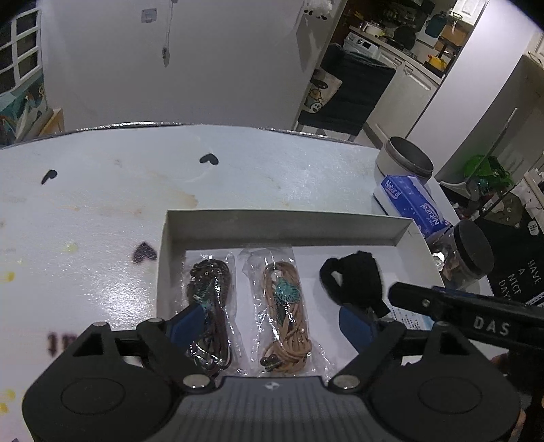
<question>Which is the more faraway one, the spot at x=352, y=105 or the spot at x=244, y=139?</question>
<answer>the spot at x=352, y=105</answer>
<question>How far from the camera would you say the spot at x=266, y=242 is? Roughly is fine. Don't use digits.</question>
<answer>two hundred ninety-two millimetres</answer>
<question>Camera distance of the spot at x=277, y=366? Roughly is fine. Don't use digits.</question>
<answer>two hundred millimetres</answer>
